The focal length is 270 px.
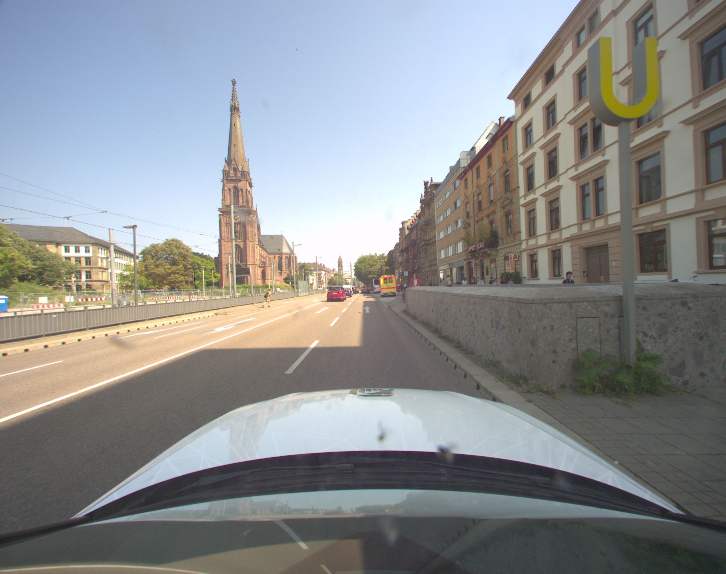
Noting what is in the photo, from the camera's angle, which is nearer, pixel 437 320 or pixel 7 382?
pixel 7 382

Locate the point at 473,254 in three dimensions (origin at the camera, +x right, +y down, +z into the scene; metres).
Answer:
(11.77, -3.41, 30.28)

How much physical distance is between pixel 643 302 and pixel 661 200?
13.2m

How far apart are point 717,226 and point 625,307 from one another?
1268 cm

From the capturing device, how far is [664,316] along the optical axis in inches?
145

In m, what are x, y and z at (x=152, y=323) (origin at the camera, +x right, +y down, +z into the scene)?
(-11.01, 1.94, 13.86)

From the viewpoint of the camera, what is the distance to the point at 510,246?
24.4m

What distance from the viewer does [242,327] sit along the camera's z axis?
1097cm

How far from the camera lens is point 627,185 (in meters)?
3.58

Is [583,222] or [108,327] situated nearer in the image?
[108,327]

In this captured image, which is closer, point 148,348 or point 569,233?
point 148,348

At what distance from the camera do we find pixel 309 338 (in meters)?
8.12

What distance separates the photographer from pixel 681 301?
3.68m

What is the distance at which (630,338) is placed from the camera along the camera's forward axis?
3629mm

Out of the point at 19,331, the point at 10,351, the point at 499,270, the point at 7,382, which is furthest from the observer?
the point at 499,270

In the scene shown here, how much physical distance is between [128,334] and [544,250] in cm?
2507

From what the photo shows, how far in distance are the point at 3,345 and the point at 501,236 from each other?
30424 millimetres

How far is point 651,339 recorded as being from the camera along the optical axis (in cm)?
368

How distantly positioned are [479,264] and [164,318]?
29.5 metres

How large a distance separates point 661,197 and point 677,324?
13.0 metres

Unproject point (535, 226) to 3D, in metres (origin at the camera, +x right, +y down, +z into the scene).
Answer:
(13.73, -4.73, 22.26)

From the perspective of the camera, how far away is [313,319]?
1311cm

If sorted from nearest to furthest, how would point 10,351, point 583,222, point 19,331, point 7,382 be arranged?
1. point 7,382
2. point 10,351
3. point 19,331
4. point 583,222
